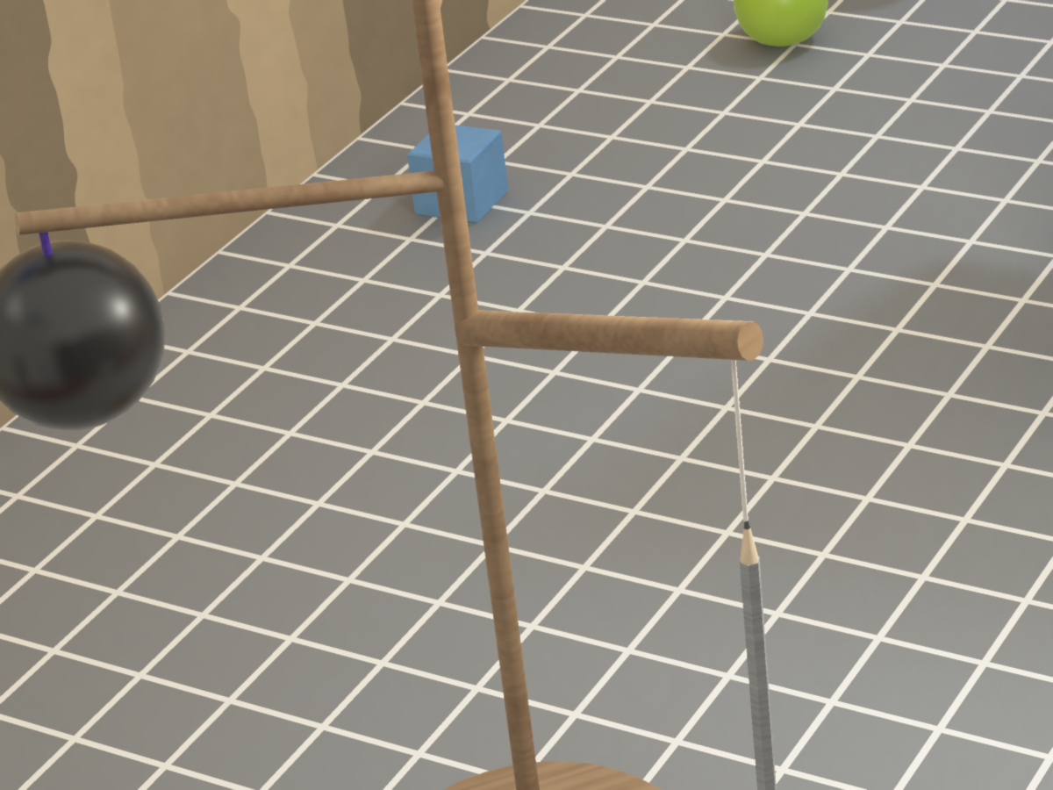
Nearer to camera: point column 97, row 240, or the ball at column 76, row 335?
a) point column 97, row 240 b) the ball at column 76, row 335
b
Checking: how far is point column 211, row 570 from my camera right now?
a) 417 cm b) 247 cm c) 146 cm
c
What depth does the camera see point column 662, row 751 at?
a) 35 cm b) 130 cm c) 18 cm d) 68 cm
b
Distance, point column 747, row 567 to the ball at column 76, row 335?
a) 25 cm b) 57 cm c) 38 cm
a
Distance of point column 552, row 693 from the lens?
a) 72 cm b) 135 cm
b
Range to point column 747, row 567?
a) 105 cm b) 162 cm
a
